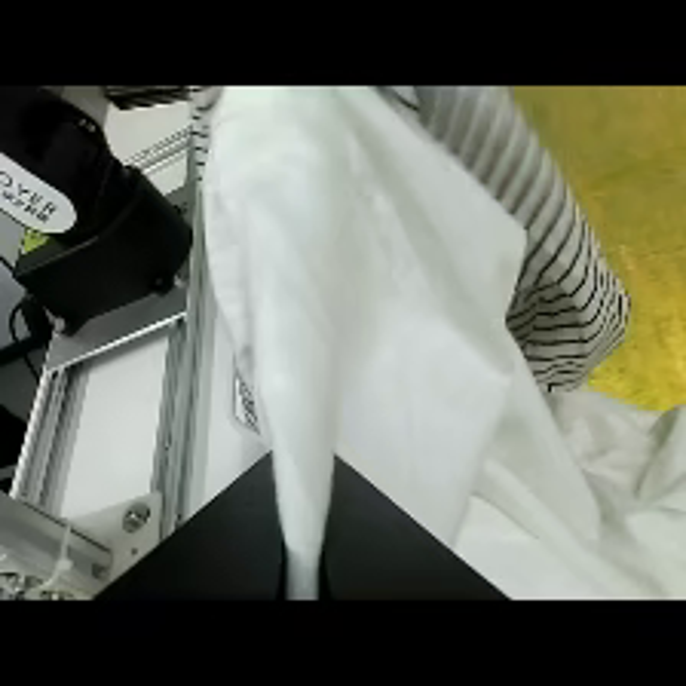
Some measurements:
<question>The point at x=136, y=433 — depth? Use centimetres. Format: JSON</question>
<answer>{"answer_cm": 52.5}</answer>
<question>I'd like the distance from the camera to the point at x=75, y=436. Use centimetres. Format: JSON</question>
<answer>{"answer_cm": 56.1}</answer>
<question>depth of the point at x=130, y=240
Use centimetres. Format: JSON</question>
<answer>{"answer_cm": 56.8}</answer>
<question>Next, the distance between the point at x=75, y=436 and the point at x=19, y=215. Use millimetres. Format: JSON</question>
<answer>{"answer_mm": 174}</answer>
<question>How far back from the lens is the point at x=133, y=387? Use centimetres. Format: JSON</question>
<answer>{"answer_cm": 55.9}</answer>
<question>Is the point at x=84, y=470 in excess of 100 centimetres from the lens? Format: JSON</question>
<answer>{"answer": false}</answer>
